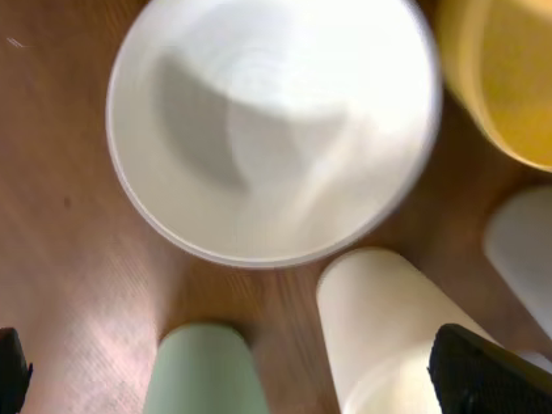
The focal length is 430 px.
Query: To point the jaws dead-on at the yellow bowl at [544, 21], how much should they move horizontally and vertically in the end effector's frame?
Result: 0.140 metres right, 0.061 metres up
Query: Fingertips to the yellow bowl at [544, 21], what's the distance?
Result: 0.204 metres
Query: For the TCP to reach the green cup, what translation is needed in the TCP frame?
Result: 0.013 metres left, 0.101 metres down, 0.067 metres forward
